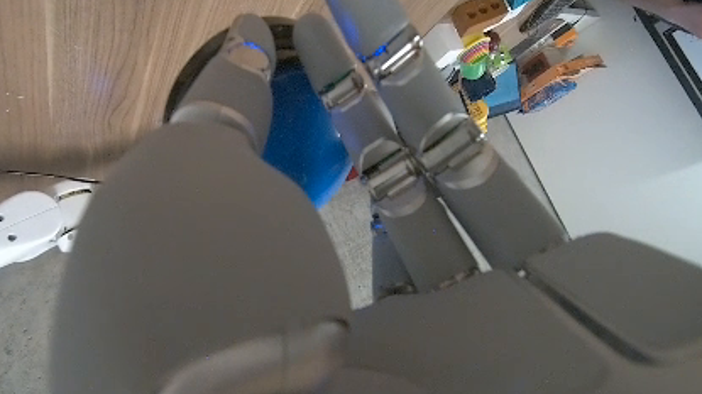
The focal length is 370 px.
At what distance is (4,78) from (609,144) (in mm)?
2420

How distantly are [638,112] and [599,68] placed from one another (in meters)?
0.26

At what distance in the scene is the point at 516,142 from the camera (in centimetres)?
240.1

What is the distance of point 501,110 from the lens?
182.6 centimetres

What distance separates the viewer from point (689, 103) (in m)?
1.87

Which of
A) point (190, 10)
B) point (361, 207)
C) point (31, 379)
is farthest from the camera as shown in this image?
point (361, 207)

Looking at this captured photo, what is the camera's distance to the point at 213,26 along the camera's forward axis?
0.43 meters

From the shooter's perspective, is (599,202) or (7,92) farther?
(599,202)

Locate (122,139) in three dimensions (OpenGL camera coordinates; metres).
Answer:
(-0.358, 0.083, -0.538)

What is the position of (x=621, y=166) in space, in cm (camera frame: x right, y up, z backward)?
(131.7, 13.9, -210.8)

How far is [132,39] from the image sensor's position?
1.238ft

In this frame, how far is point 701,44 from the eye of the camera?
164.5 centimetres

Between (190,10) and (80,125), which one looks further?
(80,125)

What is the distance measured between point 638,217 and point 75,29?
8.090 feet

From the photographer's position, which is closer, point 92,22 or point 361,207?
point 92,22

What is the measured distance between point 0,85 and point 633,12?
2.33 meters

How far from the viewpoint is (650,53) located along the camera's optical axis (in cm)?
190.6

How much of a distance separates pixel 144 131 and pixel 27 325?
1.756 feet

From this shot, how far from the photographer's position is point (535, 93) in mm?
2066

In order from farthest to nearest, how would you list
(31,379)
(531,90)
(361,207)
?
(531,90)
(361,207)
(31,379)

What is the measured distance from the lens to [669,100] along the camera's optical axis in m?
1.92

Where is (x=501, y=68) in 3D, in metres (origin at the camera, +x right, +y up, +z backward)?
(0.473, 0.383, -1.313)

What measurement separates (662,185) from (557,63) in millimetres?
716
